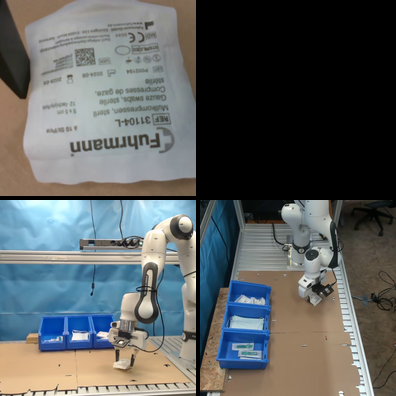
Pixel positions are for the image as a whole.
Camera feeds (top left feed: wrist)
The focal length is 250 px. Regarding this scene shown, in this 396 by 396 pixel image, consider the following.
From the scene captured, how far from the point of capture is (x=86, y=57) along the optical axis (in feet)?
0.343

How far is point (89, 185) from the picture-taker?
0.120m

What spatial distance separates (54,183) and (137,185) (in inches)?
1.56

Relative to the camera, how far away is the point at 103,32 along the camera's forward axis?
10.9 centimetres

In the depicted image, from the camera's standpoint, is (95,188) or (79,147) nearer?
(79,147)

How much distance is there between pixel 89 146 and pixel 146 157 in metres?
0.022

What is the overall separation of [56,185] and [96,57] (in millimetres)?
64

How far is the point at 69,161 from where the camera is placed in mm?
98

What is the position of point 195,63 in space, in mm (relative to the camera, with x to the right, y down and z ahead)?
(56, -20, 143)

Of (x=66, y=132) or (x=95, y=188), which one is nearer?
(x=66, y=132)

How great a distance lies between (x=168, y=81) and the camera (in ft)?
0.340

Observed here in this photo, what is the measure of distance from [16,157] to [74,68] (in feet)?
0.183

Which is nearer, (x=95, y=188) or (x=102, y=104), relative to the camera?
(x=102, y=104)

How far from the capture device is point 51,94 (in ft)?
0.340

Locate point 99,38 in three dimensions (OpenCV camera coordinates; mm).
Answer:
(0, -26, 108)

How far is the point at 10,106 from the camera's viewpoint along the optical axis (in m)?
0.136

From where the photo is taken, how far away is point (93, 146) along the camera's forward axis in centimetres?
9.6

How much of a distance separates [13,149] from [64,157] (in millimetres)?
42

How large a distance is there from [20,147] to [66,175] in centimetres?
3.8

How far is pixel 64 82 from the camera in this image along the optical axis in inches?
4.06

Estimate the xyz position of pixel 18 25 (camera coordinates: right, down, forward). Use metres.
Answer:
(-0.048, -0.044, 0.157)
